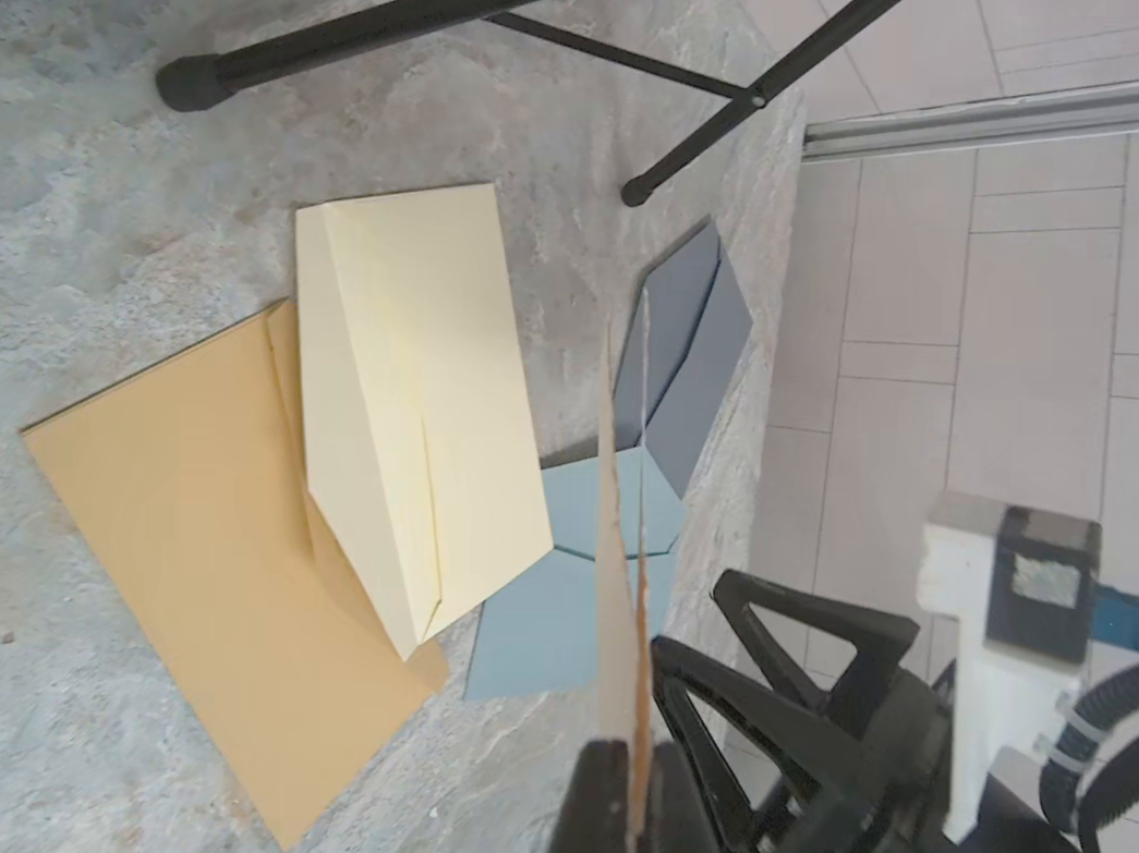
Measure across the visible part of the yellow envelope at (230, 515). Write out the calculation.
Real size ~ 21.7 cm
Endpoints: (155, 366), (358, 771)
Size in the image = sqrt((358 - 155)**2 + (771 - 366)**2) = 453 px
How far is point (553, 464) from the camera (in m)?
0.488
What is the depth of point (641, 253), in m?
0.554
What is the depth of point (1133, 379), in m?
0.659
